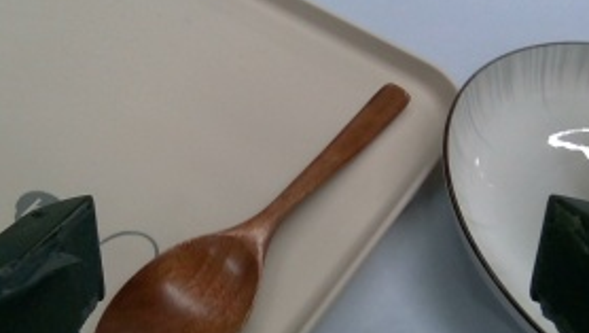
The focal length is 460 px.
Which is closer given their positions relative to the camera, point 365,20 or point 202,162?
point 202,162

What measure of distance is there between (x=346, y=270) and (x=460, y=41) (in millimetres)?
174

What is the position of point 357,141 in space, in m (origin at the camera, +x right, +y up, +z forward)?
(0.029, 0.012, 0.217)

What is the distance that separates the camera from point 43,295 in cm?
6.8

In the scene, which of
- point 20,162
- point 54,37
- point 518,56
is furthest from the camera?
point 54,37

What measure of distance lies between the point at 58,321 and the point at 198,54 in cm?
20.1

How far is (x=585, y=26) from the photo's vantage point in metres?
0.299

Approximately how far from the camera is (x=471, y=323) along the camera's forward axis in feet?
0.579

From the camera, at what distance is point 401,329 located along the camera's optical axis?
0.173m

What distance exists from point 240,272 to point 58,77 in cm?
15.1

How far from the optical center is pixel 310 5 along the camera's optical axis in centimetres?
27.2

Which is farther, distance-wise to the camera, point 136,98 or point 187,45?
point 187,45

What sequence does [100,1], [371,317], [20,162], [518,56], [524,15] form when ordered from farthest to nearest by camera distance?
[524,15] → [100,1] → [518,56] → [20,162] → [371,317]

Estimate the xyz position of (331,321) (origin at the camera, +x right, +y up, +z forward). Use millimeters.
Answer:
(14, -59, 173)

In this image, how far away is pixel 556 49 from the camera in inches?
9.17

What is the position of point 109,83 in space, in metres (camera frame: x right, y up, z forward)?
(-0.096, 0.042, 0.235)

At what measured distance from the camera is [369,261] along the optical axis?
189 mm

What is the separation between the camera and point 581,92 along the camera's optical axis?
0.236 meters

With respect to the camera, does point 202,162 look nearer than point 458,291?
No

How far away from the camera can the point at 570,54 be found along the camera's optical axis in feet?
0.769

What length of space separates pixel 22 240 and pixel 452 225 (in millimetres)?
174

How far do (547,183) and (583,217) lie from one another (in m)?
0.146

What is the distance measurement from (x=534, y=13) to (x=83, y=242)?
31.5 centimetres
